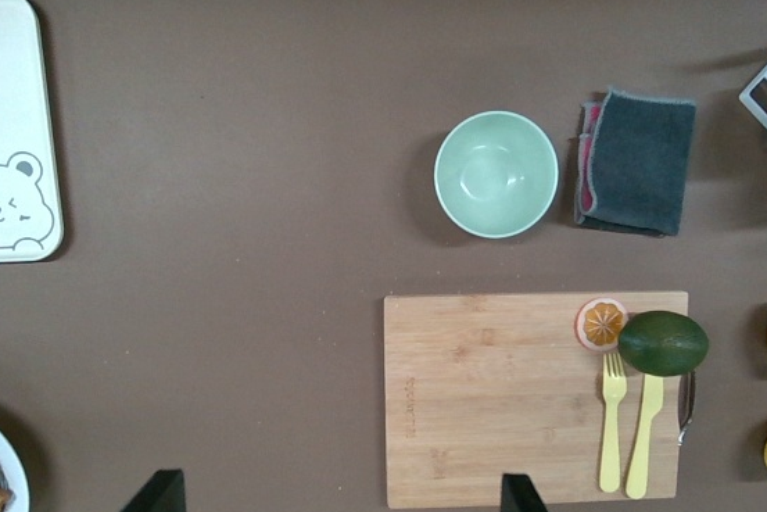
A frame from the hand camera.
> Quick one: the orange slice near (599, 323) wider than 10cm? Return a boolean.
False
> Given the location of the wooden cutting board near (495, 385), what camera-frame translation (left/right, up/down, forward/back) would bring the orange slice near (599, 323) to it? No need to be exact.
Left: 11cm, down: 7cm, forward: 1cm
